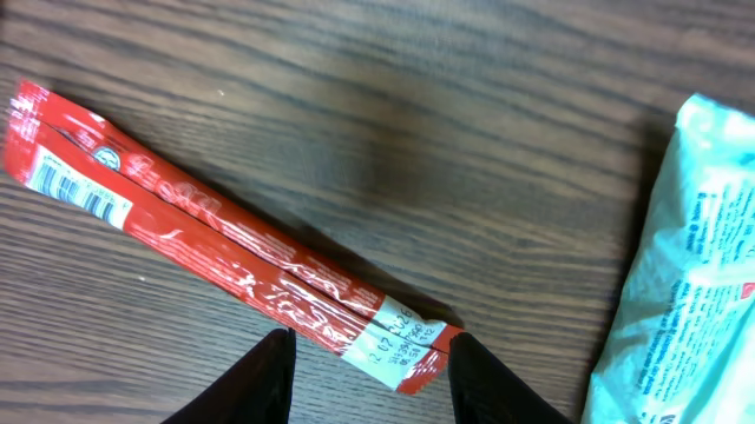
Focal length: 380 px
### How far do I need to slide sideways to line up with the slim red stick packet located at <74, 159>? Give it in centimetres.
left 9.2cm

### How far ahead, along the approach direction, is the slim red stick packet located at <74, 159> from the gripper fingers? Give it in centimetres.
3.9cm

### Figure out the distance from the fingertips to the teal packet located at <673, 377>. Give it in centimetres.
9.3cm

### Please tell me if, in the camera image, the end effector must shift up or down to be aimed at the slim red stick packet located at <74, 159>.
up

